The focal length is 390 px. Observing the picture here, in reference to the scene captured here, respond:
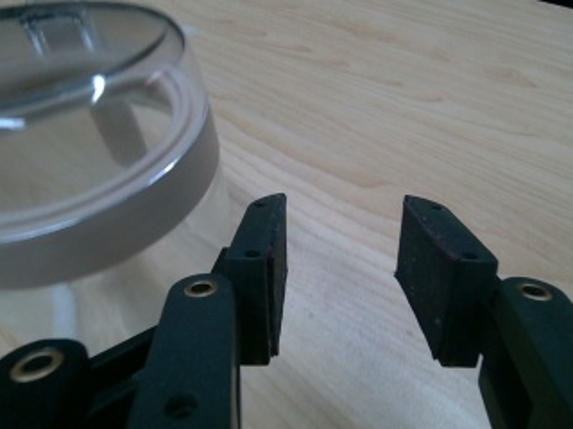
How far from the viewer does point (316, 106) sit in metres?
0.263

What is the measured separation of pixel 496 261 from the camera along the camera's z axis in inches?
2.74

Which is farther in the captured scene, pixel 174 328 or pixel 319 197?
pixel 319 197

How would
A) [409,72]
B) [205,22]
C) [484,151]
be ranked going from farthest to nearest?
[205,22]
[409,72]
[484,151]

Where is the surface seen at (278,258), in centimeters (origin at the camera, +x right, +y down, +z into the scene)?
(-0.2, 1.0, 8.7)

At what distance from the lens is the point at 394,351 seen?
0.149 m

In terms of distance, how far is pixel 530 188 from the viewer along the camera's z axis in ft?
0.665

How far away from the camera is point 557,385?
0.154ft

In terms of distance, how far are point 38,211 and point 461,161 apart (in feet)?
0.682

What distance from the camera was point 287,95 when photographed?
0.273 m

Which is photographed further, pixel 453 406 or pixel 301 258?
pixel 301 258

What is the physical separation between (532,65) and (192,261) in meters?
0.295

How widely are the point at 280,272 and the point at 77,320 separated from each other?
117 millimetres

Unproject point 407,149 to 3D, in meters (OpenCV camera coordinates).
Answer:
(0.073, -0.039, 0.229)

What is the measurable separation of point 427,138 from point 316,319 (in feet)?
0.457

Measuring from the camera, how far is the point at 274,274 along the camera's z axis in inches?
3.18

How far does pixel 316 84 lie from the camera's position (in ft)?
0.925
